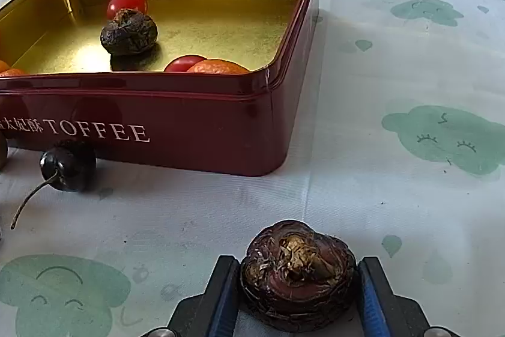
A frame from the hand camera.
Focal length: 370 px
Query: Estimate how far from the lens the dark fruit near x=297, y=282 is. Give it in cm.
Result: ~10.4 centimeters
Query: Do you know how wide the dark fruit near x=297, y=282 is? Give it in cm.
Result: ~3.6 centimeters
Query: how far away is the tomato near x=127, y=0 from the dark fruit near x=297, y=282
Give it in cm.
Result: ~23.7 centimeters
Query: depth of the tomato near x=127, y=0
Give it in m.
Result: ~0.228 meters
